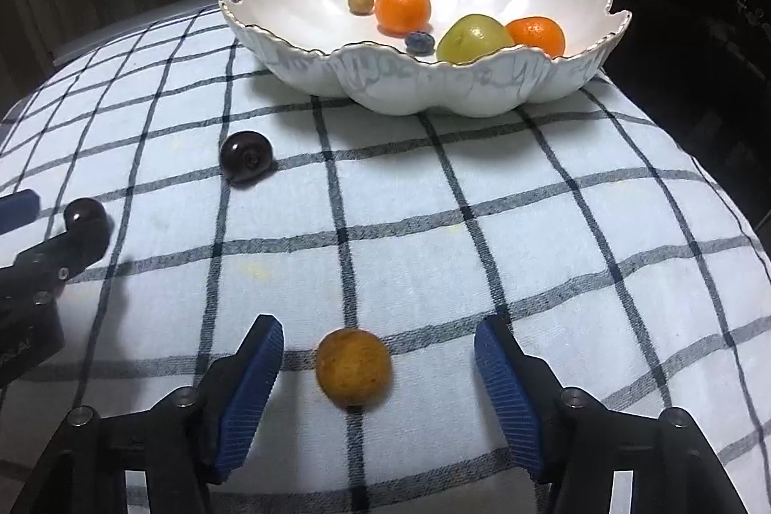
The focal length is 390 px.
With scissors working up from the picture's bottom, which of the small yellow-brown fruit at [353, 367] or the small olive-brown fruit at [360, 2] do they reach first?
the small yellow-brown fruit

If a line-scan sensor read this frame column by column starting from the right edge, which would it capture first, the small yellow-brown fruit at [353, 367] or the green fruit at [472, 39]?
the green fruit

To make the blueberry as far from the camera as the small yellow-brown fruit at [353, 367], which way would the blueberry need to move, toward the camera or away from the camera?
toward the camera

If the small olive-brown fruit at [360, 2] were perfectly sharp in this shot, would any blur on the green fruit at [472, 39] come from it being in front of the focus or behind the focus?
in front of the focus

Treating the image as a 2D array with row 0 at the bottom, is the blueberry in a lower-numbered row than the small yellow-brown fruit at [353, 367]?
no

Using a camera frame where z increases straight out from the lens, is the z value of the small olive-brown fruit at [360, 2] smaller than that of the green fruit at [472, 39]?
no

